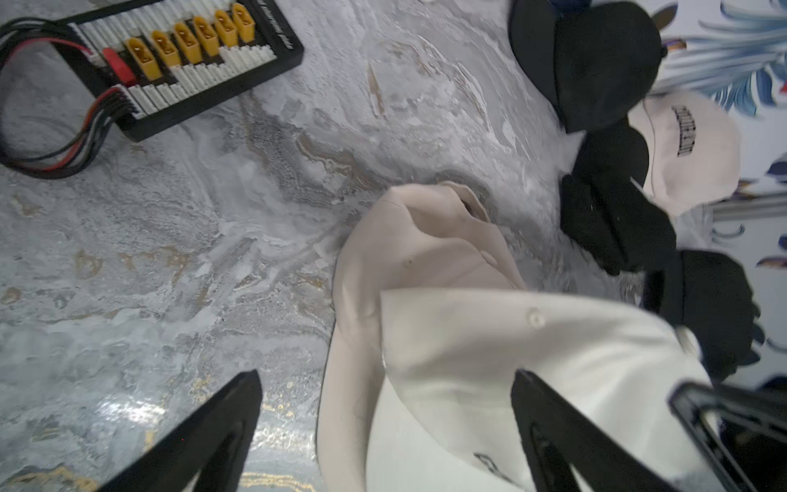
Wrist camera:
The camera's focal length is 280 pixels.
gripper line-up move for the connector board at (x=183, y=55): 14.0 centimeters to the left / 10.4 centimeters up
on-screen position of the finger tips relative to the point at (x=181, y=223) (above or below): below
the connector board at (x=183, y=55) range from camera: 18.9 centimeters
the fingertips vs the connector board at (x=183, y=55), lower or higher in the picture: lower
